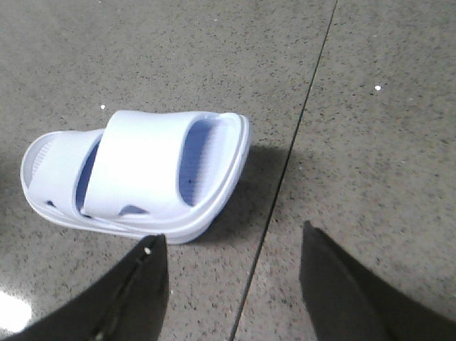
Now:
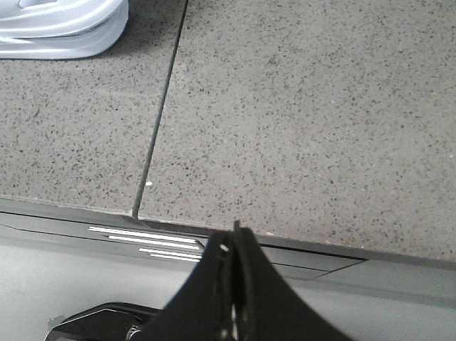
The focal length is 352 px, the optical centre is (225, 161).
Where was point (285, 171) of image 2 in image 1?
out of view
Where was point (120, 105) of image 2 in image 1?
[199, 304]
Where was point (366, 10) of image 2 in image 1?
out of view
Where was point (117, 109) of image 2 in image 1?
[195, 307]
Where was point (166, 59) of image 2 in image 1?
[250, 255]
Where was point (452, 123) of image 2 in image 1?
out of view
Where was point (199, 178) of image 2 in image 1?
out of view
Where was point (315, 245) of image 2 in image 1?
out of view
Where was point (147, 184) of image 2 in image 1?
out of view
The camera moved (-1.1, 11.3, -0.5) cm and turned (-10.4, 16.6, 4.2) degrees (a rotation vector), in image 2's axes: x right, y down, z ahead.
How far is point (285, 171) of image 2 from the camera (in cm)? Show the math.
Same point in image 1: out of view, so can't triangulate
Depth by eye ≈ 25.9 cm
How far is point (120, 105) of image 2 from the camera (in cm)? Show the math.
Same point in image 1: (199, 304)
Lens distortion: small
Corrected for the turn = (199, 304) rotated by (10.4, -16.6, -4.2) degrees = (104, 245)
Shift in y = 245 - 105 = 140 px
Pixels from centre = 245 - 161 = 84 px
Depth = (focal length * move down - pixels from centre * move ahead) / shift = (352 * 11.3 - 84 * (-0.5)) / 140 = (3977.6 - (-42)) / 140 = 4019.6 / 140 = 28.7 cm
